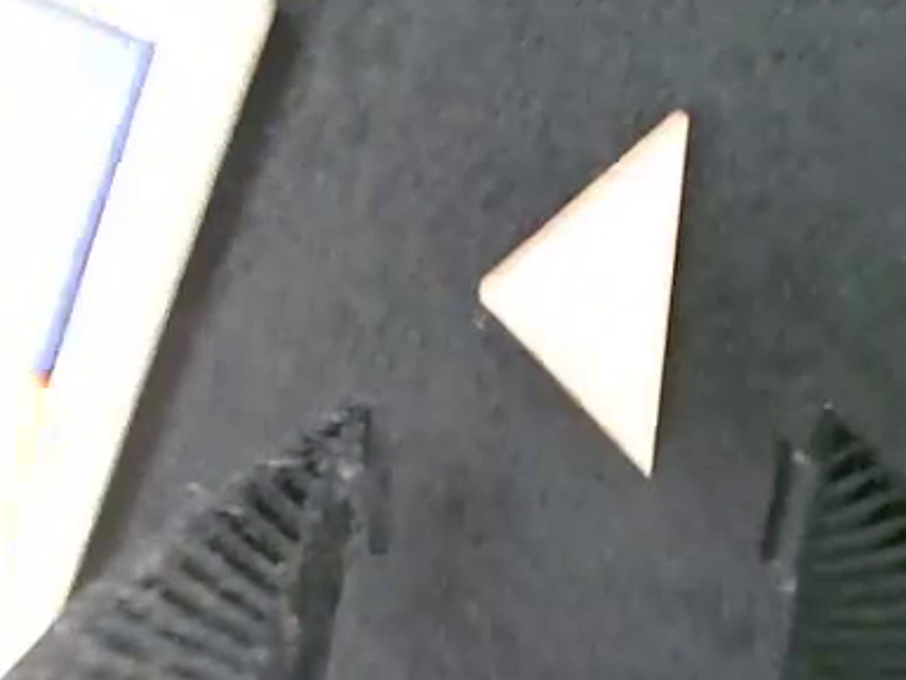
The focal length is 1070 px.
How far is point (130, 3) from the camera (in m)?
0.136
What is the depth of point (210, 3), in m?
0.136
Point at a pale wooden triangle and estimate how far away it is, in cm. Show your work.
Pixel: (580, 290)
Edge pixels: (489, 274), (669, 293)
Size in the image = sqrt((669 - 489)**2 + (293 - 274)**2) = 181 px
Real size ~ 2.5 cm
Distance = focal length * real size / size in the image = 1070 * 2.5 / 181 = 14.8 cm
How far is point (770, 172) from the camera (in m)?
0.147
